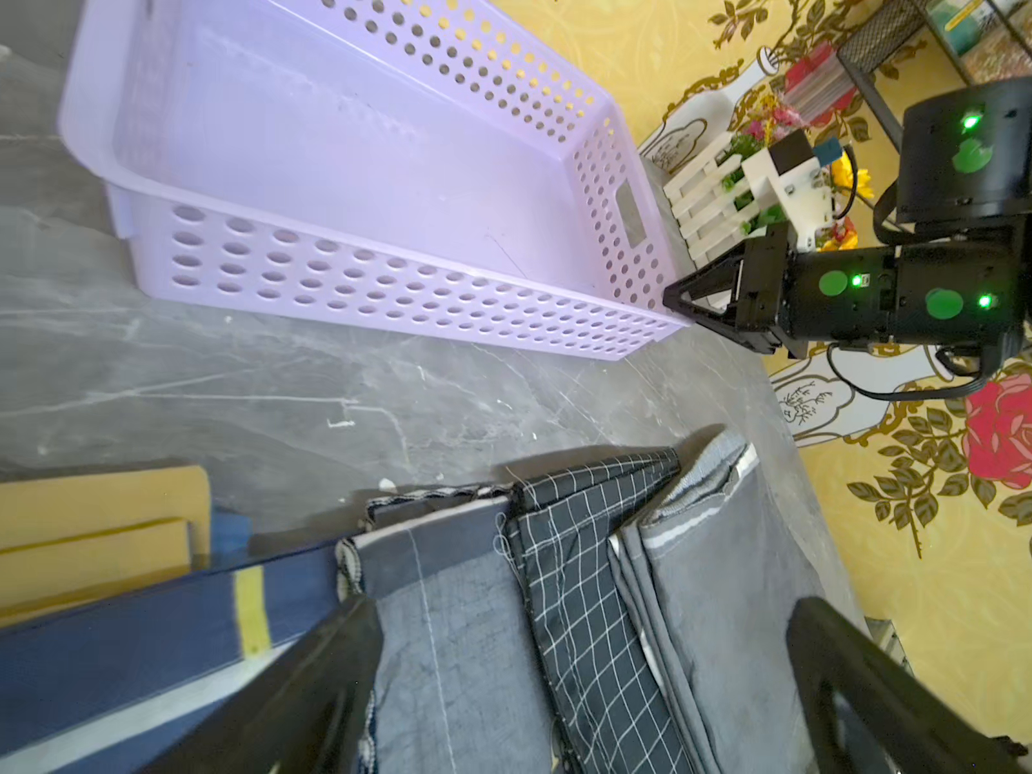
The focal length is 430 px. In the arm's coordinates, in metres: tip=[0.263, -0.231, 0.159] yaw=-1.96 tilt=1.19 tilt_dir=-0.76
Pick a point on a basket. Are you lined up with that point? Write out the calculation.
Basket: pixel (357, 162)
Spot straight below the gripper: (344, 650)
Offset right in the image ≈ -0.069 m (measured parallel to the ground, though from here the point appears right of the landing spot)
Offset up in the image ≈ 0.266 m
Image right, in the arm's axes = (cos(yaw), sin(yaw)) = (cos(-1.96), sin(-1.96)) = (-0.379, -0.925)
Image up, in the arm's axes = (-sin(yaw), cos(yaw)) = (0.925, -0.379)
Move = offset right × image right + offset up × image up = -0.069 × (-0.379, -0.925) + 0.266 × (0.925, -0.379) = (0.272, -0.037) m
Target = tip + move = (0.263, -0.231) + (0.272, -0.037) = (0.535, -0.268) m
Length of the move = √(0.272² + (-0.037)²) = 0.275 m
Lined up (within 0.02 m)? 0.275 ≥ 0.02, so no
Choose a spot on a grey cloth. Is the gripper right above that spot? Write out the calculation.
Grey cloth: pixel (713, 573)
Spot straight below the gripper: (344, 650)
Offset right in the image ≈ 0.268 m
Offset up in the image ≈ 0.057 m
Image right, in the arm's axes = (cos(yaw), sin(yaw)) = (cos(-1.96), sin(-1.96)) = (-0.379, -0.925)
Image up, in the arm's axes = (-sin(yaw), cos(yaw)) = (0.925, -0.379)
Move = offset right × image right + offset up × image up = 0.268 × (-0.379, -0.925) + 0.057 × (0.925, -0.379) = (-0.049, -0.270) m
Target = tip + move = (0.263, -0.231) + (-0.049, -0.270) = (0.214, -0.501) m
Length of the move = √((-0.049)² + (-0.270)²) = 0.274 m
Lined up (within 0.02 m)? 0.274 ≥ 0.02, so no
